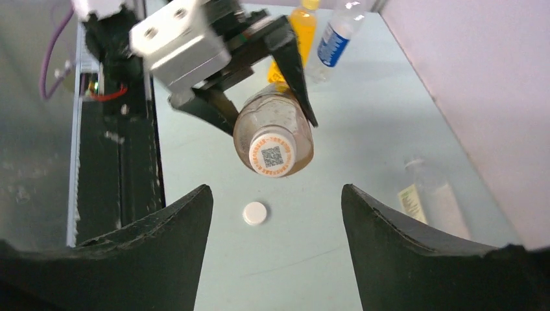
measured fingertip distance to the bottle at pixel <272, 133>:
36 millimetres
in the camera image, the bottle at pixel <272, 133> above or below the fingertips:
above
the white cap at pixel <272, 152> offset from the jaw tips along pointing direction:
29 millimetres
